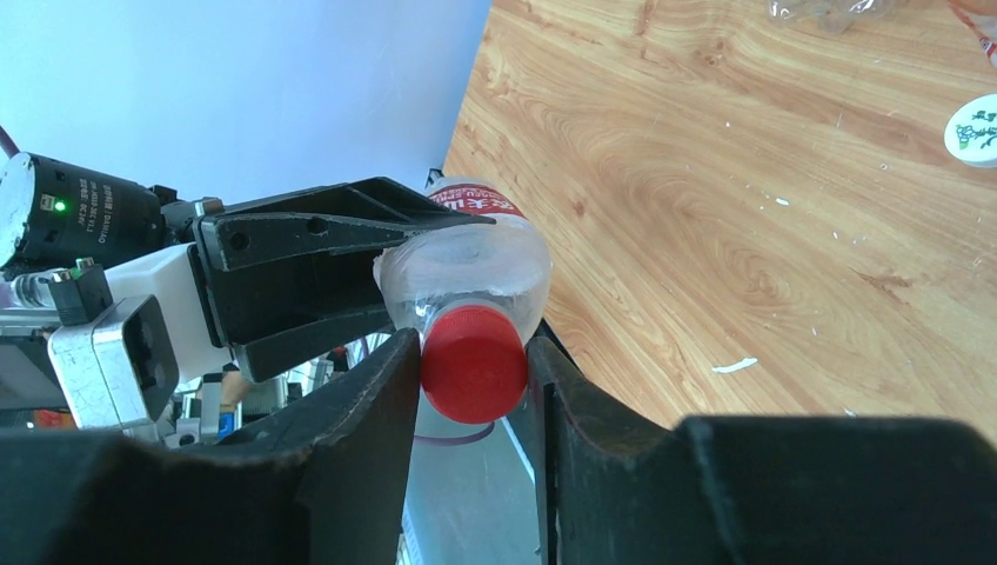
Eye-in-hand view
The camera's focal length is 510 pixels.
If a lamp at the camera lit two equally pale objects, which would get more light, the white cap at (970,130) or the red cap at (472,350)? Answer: the red cap
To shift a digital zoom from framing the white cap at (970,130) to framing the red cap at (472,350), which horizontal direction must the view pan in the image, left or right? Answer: left
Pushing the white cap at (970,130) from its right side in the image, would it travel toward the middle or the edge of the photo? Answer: the middle
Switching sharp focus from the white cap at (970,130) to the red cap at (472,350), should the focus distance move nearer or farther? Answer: nearer
